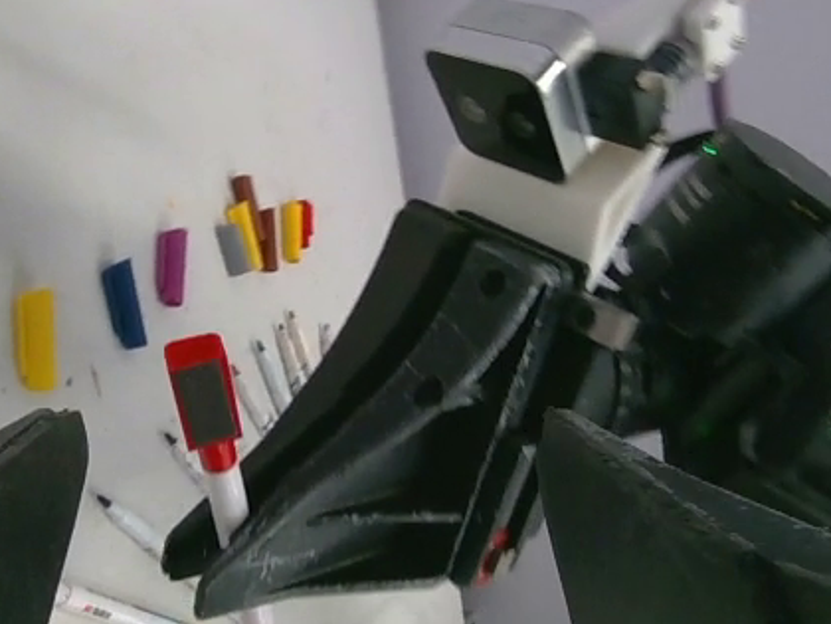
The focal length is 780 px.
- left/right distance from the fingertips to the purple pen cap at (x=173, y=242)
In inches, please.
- Left: 2.8in.
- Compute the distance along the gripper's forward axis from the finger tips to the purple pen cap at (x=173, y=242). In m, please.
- 0.208m.
